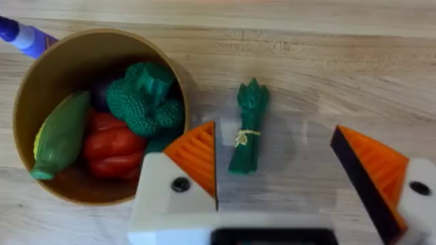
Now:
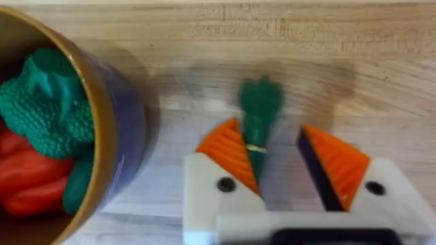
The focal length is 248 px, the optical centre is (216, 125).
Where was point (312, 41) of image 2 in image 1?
[306, 59]
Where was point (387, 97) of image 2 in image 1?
[359, 101]
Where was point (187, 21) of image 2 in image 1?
[215, 40]
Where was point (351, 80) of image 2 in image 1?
[333, 88]
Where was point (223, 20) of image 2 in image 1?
[242, 40]
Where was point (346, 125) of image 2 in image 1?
[329, 120]
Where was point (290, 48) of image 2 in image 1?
[290, 63]
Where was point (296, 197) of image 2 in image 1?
[291, 172]
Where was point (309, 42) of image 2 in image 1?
[304, 59]
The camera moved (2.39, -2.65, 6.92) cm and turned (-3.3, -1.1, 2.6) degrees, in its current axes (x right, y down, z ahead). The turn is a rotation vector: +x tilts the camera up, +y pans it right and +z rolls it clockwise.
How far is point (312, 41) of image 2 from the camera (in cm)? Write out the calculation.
In image 1: (306, 59)
Lens distortion: small
Corrected for the turn = (306, 59) rotated by (3.3, 1.1, -2.6) degrees = (310, 39)
Disparity in x = 310 - 312 = -2 px, too small to triangulate
Depth by eye ≈ 20.1 cm
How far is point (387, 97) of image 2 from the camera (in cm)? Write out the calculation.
In image 1: (359, 101)
Lens distortion: small
Corrected for the turn = (359, 101) rotated by (3.3, 1.1, -2.6) degrees = (365, 79)
Disparity in x = 365 - 387 = -22 px
Pixels from centre = 365 - 216 = 149 px
Depth = (focal length × move right - pixels from centre × move ahead) / disparity = (248 × 2.39 - 149 × 6.92) / (-22) = (592.72 - 1031.08) / (-22) = -438.36 / (-22) = 19.9 cm
